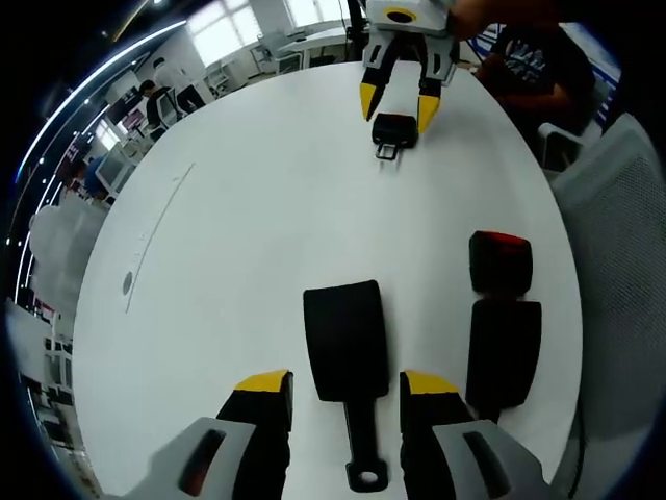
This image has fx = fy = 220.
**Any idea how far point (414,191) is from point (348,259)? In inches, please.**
~3.7 inches

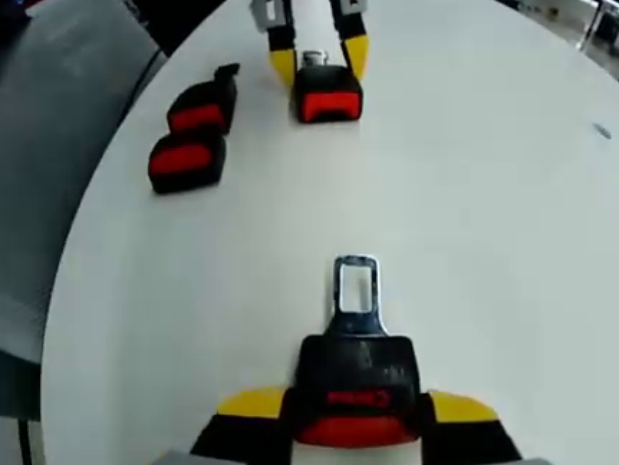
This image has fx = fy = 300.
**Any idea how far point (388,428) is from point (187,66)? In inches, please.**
~17.3 inches

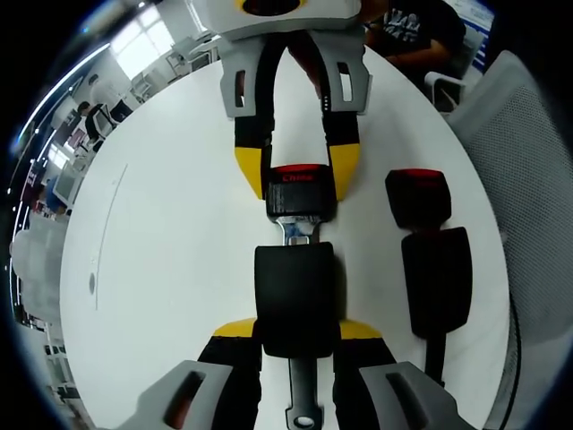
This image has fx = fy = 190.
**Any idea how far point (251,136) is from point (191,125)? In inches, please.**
~7.6 inches

